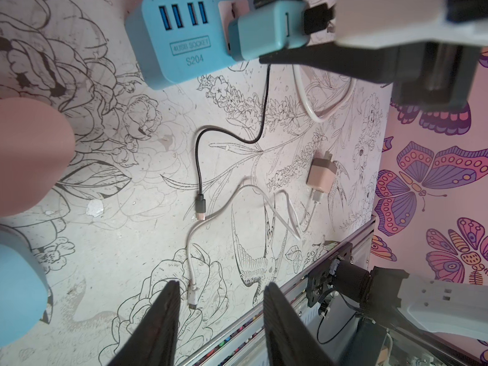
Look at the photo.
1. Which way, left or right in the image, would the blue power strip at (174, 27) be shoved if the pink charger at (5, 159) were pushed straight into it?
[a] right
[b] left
a
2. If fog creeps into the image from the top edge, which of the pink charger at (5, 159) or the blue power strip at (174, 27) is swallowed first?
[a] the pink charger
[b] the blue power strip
b
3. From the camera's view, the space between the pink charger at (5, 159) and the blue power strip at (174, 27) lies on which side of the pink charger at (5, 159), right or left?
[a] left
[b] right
b
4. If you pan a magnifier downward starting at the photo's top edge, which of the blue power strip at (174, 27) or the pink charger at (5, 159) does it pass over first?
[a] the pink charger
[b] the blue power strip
b
